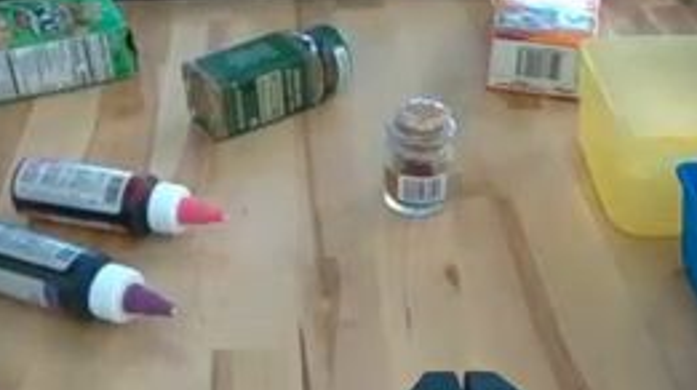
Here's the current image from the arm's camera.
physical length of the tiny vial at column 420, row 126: 7 cm
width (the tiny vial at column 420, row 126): 4 cm
